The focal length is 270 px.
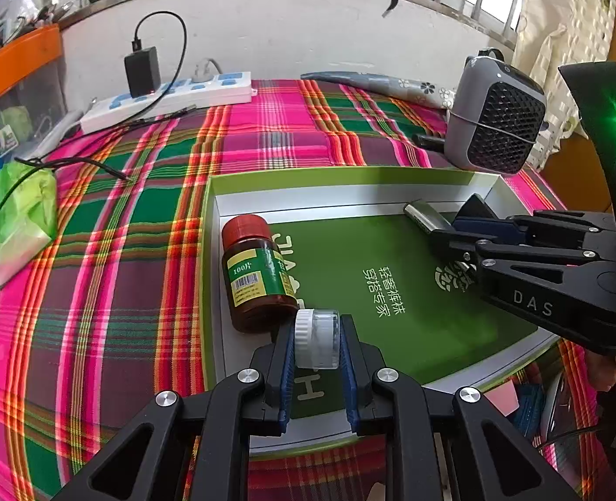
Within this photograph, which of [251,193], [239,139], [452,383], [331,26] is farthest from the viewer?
[331,26]

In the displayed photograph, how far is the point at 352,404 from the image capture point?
0.226 ft

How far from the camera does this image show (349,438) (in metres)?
0.076

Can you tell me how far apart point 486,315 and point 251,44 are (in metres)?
0.554

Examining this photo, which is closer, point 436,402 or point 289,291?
point 436,402

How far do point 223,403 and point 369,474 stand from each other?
0.085 m

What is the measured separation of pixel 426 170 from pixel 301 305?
131mm

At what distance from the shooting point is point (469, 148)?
8.71 inches

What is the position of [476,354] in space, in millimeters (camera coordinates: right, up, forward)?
(99, -62, 129)

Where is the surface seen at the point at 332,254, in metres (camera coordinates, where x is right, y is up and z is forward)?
(0.015, -0.003, 0.164)

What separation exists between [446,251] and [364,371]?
0.111 m

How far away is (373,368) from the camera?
0.082 meters

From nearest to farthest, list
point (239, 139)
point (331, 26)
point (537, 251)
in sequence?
point (537, 251), point (239, 139), point (331, 26)

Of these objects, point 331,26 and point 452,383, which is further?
point 331,26

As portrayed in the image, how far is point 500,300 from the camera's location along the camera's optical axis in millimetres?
93

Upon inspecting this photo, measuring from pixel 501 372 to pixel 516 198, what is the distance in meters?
0.145

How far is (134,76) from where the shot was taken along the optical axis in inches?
9.56

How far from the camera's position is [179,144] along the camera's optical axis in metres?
0.231

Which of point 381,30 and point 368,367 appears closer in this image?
point 368,367

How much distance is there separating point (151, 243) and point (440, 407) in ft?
0.587

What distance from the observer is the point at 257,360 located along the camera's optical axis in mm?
88

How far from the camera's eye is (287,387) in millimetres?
77

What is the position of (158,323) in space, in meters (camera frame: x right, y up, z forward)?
(-0.082, -0.039, 0.127)
